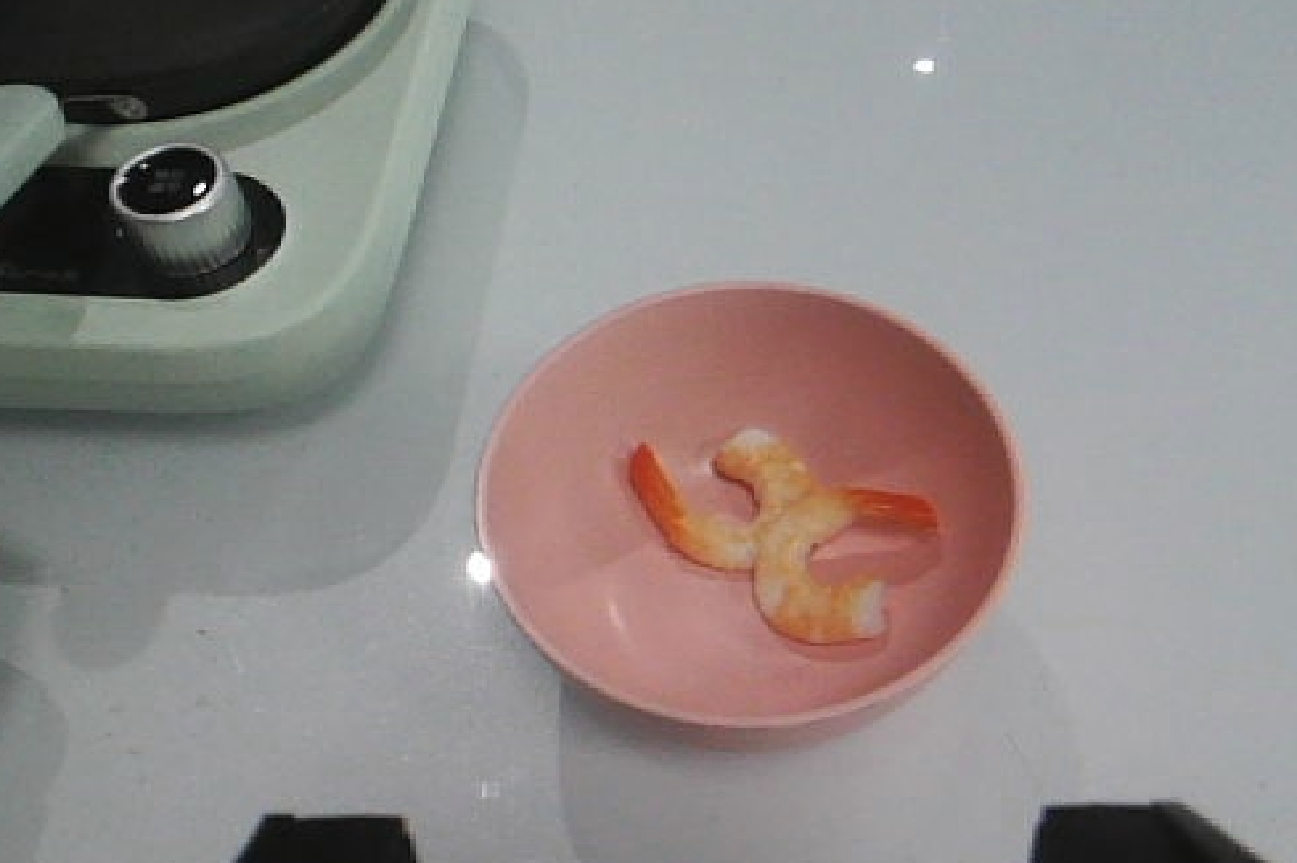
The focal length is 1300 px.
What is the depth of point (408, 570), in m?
0.38
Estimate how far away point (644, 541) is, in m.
0.37
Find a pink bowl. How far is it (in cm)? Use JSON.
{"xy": [660, 631], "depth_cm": 35.5}
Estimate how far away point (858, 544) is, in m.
0.36
